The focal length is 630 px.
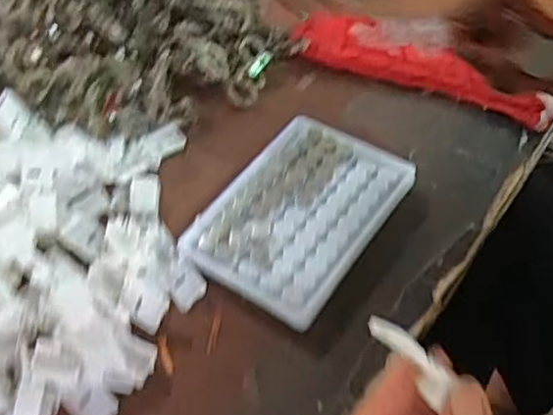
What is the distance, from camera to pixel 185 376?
351 millimetres

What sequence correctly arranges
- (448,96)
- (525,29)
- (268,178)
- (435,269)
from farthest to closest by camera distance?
(448,96) > (268,178) > (435,269) > (525,29)

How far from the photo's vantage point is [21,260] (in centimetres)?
38.1

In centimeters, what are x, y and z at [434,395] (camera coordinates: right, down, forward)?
(5.8, 6.9, 23.3)

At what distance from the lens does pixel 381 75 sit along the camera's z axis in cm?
48.0

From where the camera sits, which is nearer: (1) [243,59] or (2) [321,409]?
(2) [321,409]

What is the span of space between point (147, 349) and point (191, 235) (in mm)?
76

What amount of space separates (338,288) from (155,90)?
0.205m

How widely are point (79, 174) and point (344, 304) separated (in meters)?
0.199

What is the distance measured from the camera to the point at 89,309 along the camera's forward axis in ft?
1.151

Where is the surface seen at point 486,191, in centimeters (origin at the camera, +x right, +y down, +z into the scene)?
(13.6, -1.0, 40.7)

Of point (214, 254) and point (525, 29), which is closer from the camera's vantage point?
point (525, 29)

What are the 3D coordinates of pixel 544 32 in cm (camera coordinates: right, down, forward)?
(12.5, -8.1, 29.2)

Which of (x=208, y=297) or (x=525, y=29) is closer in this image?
(x=525, y=29)

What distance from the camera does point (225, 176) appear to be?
447 mm

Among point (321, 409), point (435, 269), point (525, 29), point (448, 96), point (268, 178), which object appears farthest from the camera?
point (448, 96)

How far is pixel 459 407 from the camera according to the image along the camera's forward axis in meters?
0.226

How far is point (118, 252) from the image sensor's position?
15.02 inches

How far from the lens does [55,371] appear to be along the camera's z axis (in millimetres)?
340

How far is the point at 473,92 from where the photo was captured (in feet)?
1.492

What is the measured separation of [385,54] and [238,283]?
0.224 meters

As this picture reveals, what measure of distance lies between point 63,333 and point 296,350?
0.420ft

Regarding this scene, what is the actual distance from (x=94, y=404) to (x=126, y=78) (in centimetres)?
24.5
